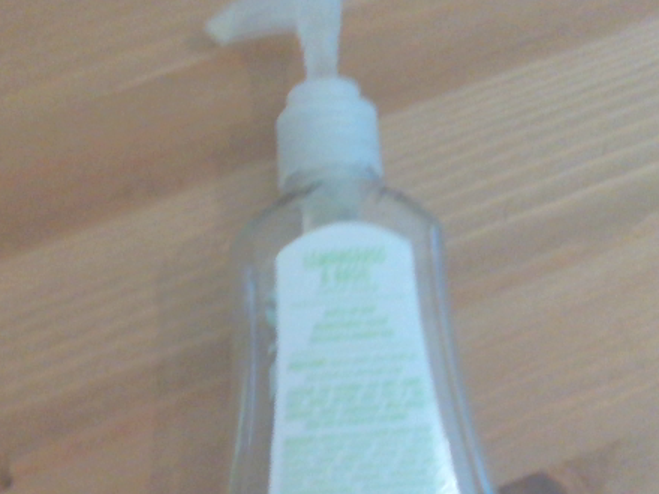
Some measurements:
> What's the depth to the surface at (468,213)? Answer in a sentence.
From the viewpoint of this photo, the surface at (468,213) is 25.8 cm away.
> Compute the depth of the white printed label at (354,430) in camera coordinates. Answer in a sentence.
The estimated depth of the white printed label at (354,430) from the camera is 18.8 cm.
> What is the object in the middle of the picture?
It is a clear bottle with a pump top.
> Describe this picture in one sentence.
A clear pump bottle with a white label and green print is seen against a wooden surface, in a slightly blurry shot.
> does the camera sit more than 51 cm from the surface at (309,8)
no
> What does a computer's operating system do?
It manages the computer's hardware and lets other programs run.
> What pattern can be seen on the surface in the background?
Wood grain lines
